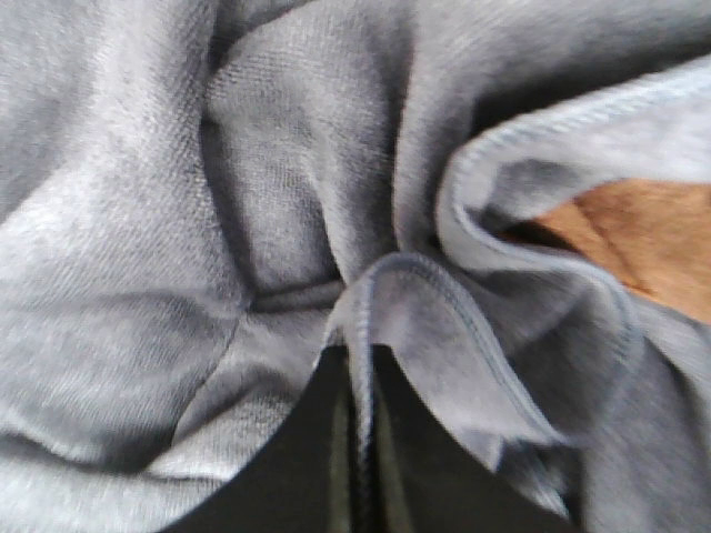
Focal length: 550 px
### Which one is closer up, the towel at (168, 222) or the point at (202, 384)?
The towel at (168, 222)

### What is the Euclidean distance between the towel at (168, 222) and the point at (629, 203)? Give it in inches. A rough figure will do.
Around 4in

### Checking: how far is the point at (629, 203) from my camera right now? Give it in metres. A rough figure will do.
Around 0.13m

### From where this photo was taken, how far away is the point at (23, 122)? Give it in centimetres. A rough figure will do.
Around 15cm

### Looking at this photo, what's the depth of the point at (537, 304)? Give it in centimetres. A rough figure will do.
Around 15cm

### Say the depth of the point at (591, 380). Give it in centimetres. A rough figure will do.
Around 15cm

